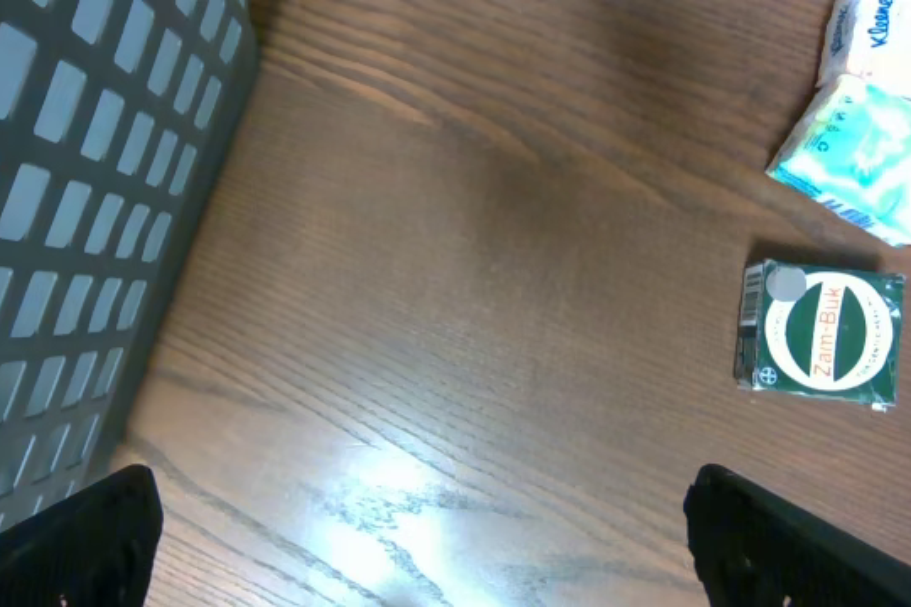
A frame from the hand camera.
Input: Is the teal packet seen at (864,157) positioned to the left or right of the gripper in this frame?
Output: right
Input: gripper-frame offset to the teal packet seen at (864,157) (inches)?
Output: 8 right; 1 up; 7 forward
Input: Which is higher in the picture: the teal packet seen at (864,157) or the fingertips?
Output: the teal packet seen at (864,157)
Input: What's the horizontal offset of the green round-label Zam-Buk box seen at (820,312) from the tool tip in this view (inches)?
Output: 8 right
